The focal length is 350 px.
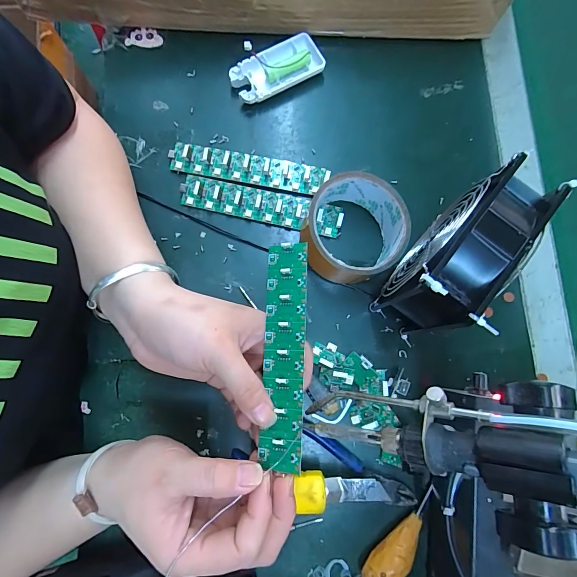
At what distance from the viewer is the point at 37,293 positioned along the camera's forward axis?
0.736ft

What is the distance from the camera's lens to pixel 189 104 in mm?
368

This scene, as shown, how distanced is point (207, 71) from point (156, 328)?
29.9 cm

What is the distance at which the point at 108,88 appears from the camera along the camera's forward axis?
14.45 inches

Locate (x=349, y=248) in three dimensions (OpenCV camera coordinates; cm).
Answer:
(6.0, -3.9, 34.7)

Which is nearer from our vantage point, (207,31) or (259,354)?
(259,354)

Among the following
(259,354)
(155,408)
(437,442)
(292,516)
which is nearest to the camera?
(437,442)

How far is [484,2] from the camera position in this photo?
1.148 ft

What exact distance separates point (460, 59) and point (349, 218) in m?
0.222

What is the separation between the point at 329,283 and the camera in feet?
1.091

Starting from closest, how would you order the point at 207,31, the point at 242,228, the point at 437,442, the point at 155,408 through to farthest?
the point at 437,442, the point at 155,408, the point at 242,228, the point at 207,31

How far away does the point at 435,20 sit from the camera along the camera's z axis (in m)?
0.363

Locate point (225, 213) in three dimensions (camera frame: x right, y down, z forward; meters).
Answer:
(-0.062, -0.073, 0.345)

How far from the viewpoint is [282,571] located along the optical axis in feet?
0.919

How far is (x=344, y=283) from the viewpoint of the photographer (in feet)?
1.092

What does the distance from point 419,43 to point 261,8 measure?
17.3 centimetres

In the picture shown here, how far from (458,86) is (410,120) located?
0.229 ft

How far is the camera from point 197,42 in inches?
15.07

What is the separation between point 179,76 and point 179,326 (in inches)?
11.72

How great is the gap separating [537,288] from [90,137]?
426 millimetres

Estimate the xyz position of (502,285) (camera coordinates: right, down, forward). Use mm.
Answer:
(136, -2, 222)

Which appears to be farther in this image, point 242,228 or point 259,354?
point 242,228
